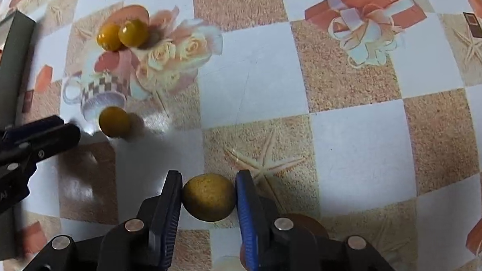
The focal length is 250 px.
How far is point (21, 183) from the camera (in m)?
0.097
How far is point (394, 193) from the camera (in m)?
0.110
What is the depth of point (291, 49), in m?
0.147
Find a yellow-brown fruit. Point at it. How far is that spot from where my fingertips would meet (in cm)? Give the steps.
Where the fingertips would meet: at (209, 184), depth: about 12.9 cm
Yellow-brown fruit: at (209, 196), depth: about 10.6 cm
Forward = object depth - fingertip depth = 10.6 - 12.9 = -2.3 cm
Right of the fingertips: about 0.0 cm
Down from the fingertips: about -0.1 cm
Total distance = sqrt(forward^2 + right^2 + down^2) = sqrt((-2.3)^2 + 0.0^2 + (-0.1)^2) = 2.3 cm
